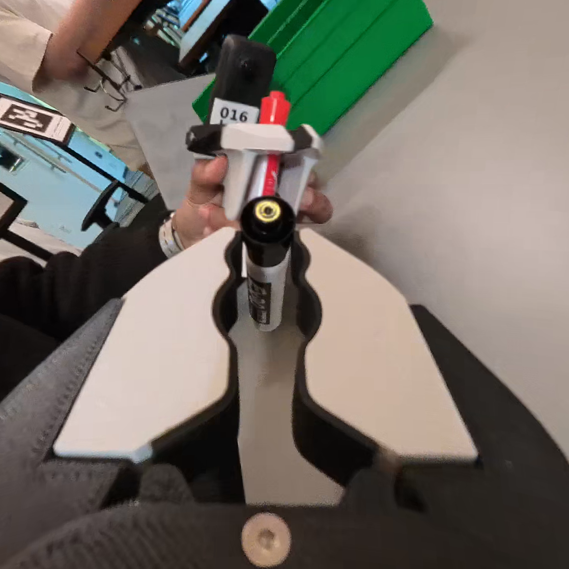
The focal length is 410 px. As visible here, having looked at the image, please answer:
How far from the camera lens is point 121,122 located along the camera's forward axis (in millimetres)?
1071

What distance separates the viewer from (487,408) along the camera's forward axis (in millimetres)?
75

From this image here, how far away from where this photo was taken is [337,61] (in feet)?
1.352

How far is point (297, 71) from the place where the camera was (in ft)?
1.334

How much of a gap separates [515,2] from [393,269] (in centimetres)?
26.4

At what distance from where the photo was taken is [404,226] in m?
0.298

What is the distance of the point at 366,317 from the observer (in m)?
0.094

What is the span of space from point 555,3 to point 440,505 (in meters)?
0.392

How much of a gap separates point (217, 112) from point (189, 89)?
482 millimetres

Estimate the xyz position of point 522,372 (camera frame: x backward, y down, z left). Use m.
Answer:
(-0.196, 0.039, -0.109)

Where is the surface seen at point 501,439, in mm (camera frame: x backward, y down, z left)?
(-71, 25, -35)

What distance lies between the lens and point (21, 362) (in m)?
0.345

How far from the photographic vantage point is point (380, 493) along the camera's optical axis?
6.2 cm

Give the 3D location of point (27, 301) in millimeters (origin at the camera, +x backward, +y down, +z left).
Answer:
(-430, 17, 275)

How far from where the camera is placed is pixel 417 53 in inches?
16.12
